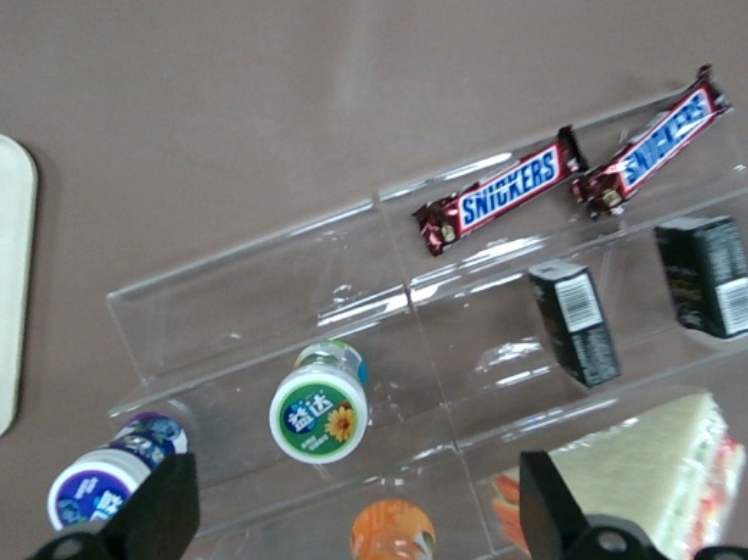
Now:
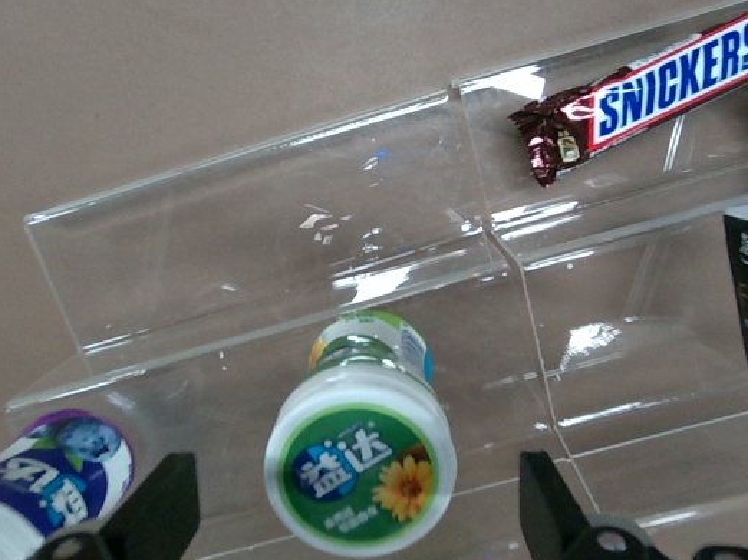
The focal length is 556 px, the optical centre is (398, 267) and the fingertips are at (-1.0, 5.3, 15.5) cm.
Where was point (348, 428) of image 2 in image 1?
[310, 394]
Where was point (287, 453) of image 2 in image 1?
[281, 408]
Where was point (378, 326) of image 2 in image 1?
[331, 347]
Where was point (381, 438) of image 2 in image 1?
[327, 398]
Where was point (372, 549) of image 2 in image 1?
[326, 458]
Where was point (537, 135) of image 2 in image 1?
[429, 225]
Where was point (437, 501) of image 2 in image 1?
[357, 430]
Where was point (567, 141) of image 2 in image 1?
[447, 228]
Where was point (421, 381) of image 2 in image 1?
[348, 371]
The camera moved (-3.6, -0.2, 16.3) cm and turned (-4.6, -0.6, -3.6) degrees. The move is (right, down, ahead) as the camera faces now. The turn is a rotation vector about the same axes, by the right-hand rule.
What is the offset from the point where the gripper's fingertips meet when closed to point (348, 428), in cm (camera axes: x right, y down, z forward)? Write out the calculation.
Match in image 1: (310, 394)
Lens distortion: small
Corrected for the turn = (310, 394) rotated by (4.6, 0.6, 3.6) degrees = (311, 342)
Parallax in y = 342 - 428 = -86 px
Pixels from centre = 342 - 267 = 75 px
Depth = (focal length * move down - pixels from centre * move ahead) / parallax = (556 * (-0.2) - 75 * 16.3) / (-86) = (-111.2 - 1222.5) / (-86) = -1333.7 / (-86) = 15.5 cm
Right of the camera = (x - centre x) * depth / focal length = (348 - 398) * 15.5 / 556 = -1.4 cm
Down from the camera = (y - centre y) * depth / focal length = (428 - 267) * 15.5 / 556 = 4.5 cm
From the fingertips = (right, down, depth) - fingertips = (-1.4, 4.5, 15.5) - (-1.0, 5.3, 15.5) = (-0.4, -0.8, 0.0) cm
Between the fingers? yes
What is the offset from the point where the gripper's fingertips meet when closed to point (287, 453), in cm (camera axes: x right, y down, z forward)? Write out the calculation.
Match in image 1: (281, 408)
Lens distortion: small
Corrected for the turn = (281, 408) rotated by (4.6, 0.6, 3.6) degrees = (282, 354)
Parallax in y = 354 - 453 = -99 px
Pixels from centre = 354 - 267 = 87 px
Depth = (focal length * move down - pixels from centre * move ahead) / parallax = (556 * (-0.2) - 87 * 16.3) / (-99) = (-111.2 - 1418.1) / (-99) = -1529.3 / (-99) = 15.4 cm
Right of the camera = (x - centre x) * depth / focal length = (287 - 398) * 15.4 / 556 = -3.1 cm
Down from the camera = (y - centre y) * depth / focal length = (453 - 267) * 15.4 / 556 = 5.2 cm
From the fingertips = (right, down, depth) - fingertips = (-3.1, 5.2, 15.4) - (-1.0, 5.3, 15.5) = (-2.1, -0.1, -0.1) cm
Between the fingers? maybe
